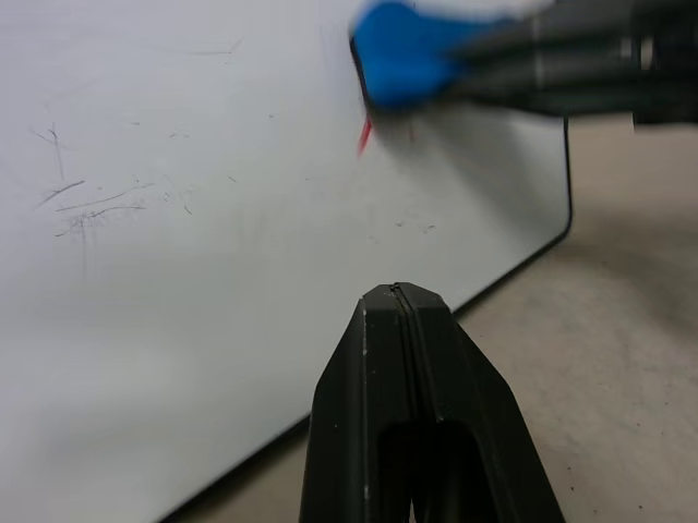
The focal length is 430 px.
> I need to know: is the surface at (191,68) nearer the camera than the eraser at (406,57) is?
yes
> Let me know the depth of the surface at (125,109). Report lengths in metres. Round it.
0.10
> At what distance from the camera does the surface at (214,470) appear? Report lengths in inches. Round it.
5
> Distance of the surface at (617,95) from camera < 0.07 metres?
no
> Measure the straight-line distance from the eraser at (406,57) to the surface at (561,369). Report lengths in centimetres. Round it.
13
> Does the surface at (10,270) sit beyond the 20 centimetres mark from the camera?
no
